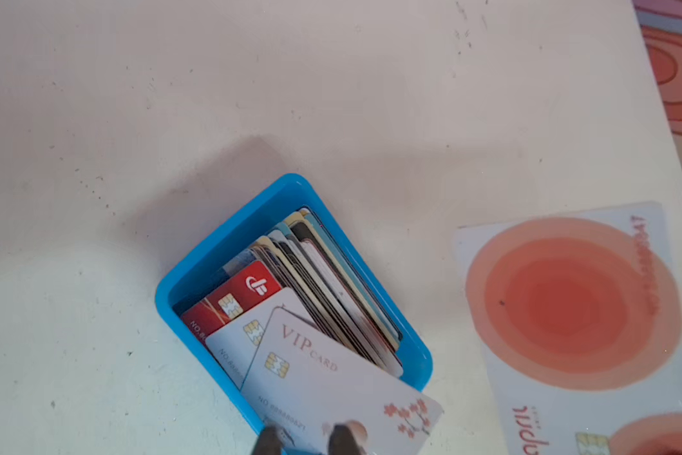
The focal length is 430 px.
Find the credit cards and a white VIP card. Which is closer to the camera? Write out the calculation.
Credit cards: at (326, 283), depth ≈ 22.2 cm
White VIP card: at (326, 384), depth ≈ 19.0 cm
Compare the depths: 19.0 < 22.2
Answer: white VIP card
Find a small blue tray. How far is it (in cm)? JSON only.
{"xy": [171, 289], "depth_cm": 18.9}
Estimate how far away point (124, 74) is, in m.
0.24
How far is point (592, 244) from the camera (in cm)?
12.3
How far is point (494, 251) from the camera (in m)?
0.14
